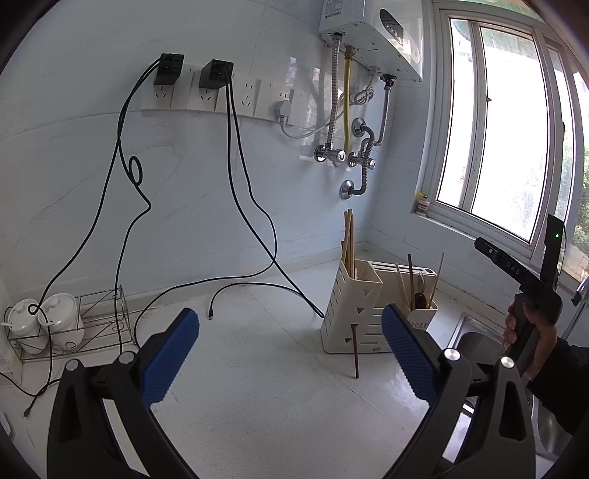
What's the camera depth reading for the surface at x=392, y=382, in millimetres?
333 millimetres
How far are the brown chopstick at x=355, y=349 and the holder at x=353, y=316 from each other, in millimetres?
63 millimetres
Distance of the surface at x=458, y=168 relative to the surface at x=122, y=188, in millimetres?
1005 millimetres
From where this photo was taken, how far away is the brown chopstick at x=355, y=349, in millimetres?
356 millimetres
How far from the camera would you say the holder at x=353, y=316 is, in millimetres?
357 millimetres
Is it the surface at x=313, y=410 or the surface at x=196, y=257 that's closer to the camera?
the surface at x=313, y=410
Assess if the surface at x=458, y=168 is at a larger distance from the camera than the surface at x=122, y=188. True or false?
true
Estimate the distance between the camera and the surface at x=243, y=107. Give it in millimetres.
380 millimetres
